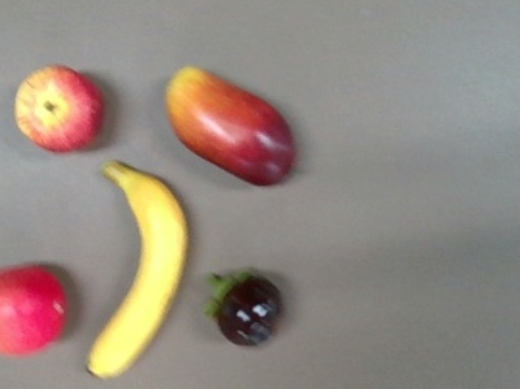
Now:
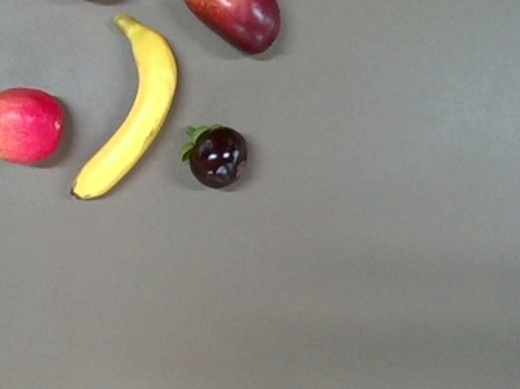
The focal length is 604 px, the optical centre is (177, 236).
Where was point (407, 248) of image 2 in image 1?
[490, 373]
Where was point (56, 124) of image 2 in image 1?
[57, 305]
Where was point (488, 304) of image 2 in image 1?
out of view
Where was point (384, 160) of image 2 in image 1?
[445, 276]
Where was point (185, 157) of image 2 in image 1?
[211, 314]
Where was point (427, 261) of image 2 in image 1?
[518, 384]
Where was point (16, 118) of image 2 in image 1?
[10, 313]
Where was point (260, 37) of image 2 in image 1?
[273, 167]
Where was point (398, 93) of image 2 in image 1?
[449, 197]
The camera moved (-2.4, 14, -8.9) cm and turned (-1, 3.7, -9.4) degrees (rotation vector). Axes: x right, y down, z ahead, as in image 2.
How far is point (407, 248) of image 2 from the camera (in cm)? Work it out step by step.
Match in image 1: (490, 373)
Lens distortion: small
Without the rotation = (490, 373) rotated by (1, -3.7, 9.4) degrees = (417, 403)
Disparity in y = 403 - 248 = 155 px
Pixels from centre = 403 - 236 = 167 px
Depth = (focal length * move down - pixels from centre * move ahead) / disparity = (604 * 14 - 167 * (-8.9)) / 155 = (8456 - (-1486.3)) / 155 = 9942.3 / 155 = 64.1 cm
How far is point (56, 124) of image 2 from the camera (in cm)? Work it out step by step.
Match in image 1: (57, 305)
Lens distortion: small
Without the rotation = (57, 305) rotated by (1, -3.7, 9.4) degrees = (7, 271)
Disparity in y = 271 - 124 = 147 px
Pixels from centre = 271 - 236 = 35 px
Depth = (focal length * move down - pixels from centre * move ahead) / disparity = (604 * 14 - 35 * (-8.9)) / 147 = (8456 - (-311.5)) / 147 = 8767.5 / 147 = 59.6 cm
